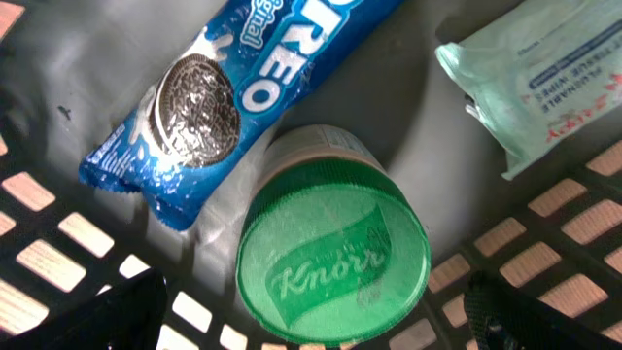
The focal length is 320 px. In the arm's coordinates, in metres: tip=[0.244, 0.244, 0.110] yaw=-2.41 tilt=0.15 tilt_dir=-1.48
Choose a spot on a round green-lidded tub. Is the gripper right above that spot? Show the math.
Round green-lidded tub: pixel (333, 256)
Where the gripper would land: (307, 268)
Offset right in the image ≈ 0.008 m
Offset up in the image ≈ 0.005 m
Image right, in the arm's axes = (cos(yaw), sin(yaw)) = (cos(-2.41), sin(-2.41)) = (-0.744, -0.668)
Image up, in the arm's axes = (-sin(yaw), cos(yaw)) = (0.668, -0.744)
Move = offset right × image right + offset up × image up = 0.008 × (-0.744, -0.668) + 0.005 × (0.668, -0.744) = (-0.003, -0.009) m
Target = tip + move = (0.244, 0.244) + (-0.003, -0.009) = (0.241, 0.235) m
Distance to move = √((-0.003)² + (-0.009)²) = 0.009 m
Lined up (within 0.02 m)? 0.009 < 0.02, so yes
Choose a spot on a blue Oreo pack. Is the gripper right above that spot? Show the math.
Blue Oreo pack: pixel (270, 47)
Where the gripper would land: (307, 268)
Offset right in the image ≈ -0.012 m
Offset up in the image ≈ 0.070 m
Image right, in the arm's axes = (cos(yaw), sin(yaw)) = (cos(-2.41), sin(-2.41)) = (-0.744, -0.668)
Image up, in the arm's axes = (-sin(yaw), cos(yaw)) = (0.668, -0.744)
Move = offset right × image right + offset up × image up = -0.012 × (-0.744, -0.668) + 0.070 × (0.668, -0.744) = (0.056, -0.044) m
Target = tip + move = (0.244, 0.244) + (0.056, -0.044) = (0.300, 0.200) m
Distance to move = √(0.056² + (-0.044)²) = 0.071 m
Lined up (within 0.02 m)? 0.071 ≥ 0.02, so no
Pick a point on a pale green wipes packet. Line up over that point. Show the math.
Pale green wipes packet: pixel (536, 66)
Where the gripper would land: (307, 268)
Offset right in the image ≈ 0.109 m
Offset up in the image ≈ 0.063 m
Image right, in the arm's axes = (cos(yaw), sin(yaw)) = (cos(-2.41), sin(-2.41)) = (-0.744, -0.668)
Image up, in the arm's axes = (-sin(yaw), cos(yaw)) = (0.668, -0.744)
Move = offset right × image right + offset up × image up = 0.109 × (-0.744, -0.668) + 0.063 × (0.668, -0.744) = (-0.039, -0.120) m
Target = tip + move = (0.244, 0.244) + (-0.039, -0.120) = (0.205, 0.124) m
Distance to move = √((-0.039)² + (-0.120)²) = 0.126 m
Already lined up (within 0.02 m)? 0.126 ≥ 0.02, so no
